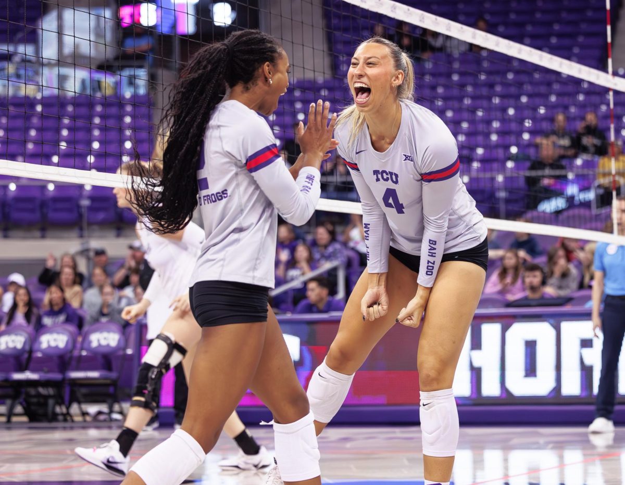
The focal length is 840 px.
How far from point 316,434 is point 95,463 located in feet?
5.84

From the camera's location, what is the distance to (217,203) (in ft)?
10.1

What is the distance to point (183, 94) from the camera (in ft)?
10.5

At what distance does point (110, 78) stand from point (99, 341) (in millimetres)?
7443

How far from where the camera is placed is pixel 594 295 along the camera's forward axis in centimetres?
739

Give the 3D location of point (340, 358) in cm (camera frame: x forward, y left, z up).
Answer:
(394, -13, -55)

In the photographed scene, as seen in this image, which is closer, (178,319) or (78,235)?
(178,319)

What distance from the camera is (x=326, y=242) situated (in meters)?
11.1

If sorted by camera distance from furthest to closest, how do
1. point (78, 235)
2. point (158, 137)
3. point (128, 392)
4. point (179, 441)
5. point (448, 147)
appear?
point (78, 235)
point (128, 392)
point (158, 137)
point (448, 147)
point (179, 441)

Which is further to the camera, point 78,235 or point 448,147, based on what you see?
point 78,235

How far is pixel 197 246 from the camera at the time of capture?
5.59 metres

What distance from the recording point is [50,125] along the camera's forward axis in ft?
52.2

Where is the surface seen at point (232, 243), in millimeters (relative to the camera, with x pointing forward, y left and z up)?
(3016, 287, -5)

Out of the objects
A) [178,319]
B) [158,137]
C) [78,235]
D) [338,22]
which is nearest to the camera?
[158,137]

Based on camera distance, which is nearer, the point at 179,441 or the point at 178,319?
the point at 179,441

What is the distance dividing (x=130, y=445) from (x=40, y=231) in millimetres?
9748

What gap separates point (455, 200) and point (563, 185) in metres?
8.05

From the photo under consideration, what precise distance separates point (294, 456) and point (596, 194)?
8.99m

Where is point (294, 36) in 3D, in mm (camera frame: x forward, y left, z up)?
(16594, 355, 4070)

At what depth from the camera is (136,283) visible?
11.2 m

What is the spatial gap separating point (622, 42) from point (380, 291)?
53.5 ft

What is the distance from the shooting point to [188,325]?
17.9 feet

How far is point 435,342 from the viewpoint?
3.54m
